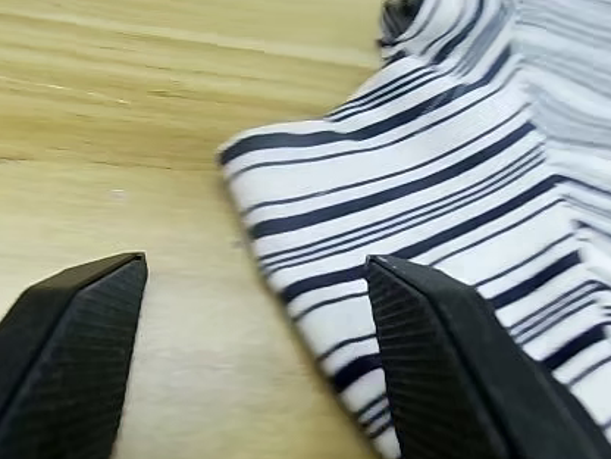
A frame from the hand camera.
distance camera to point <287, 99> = 5.6 in
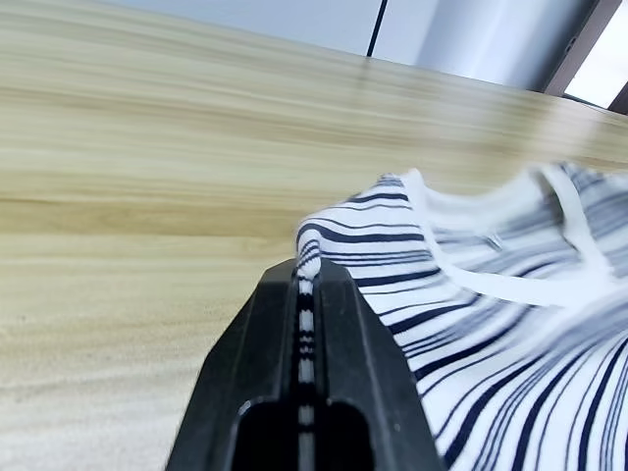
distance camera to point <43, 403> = 4.1 in
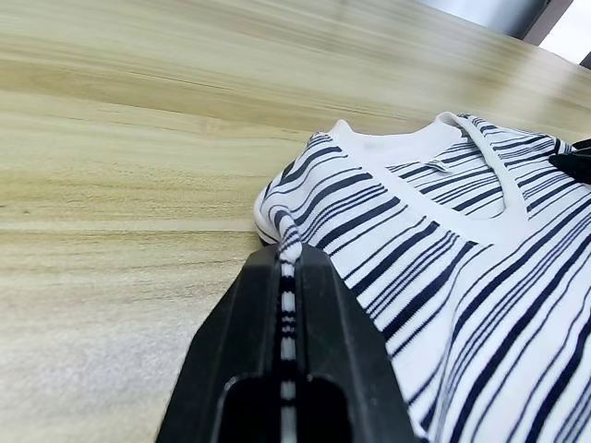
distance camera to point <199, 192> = 4.8 in
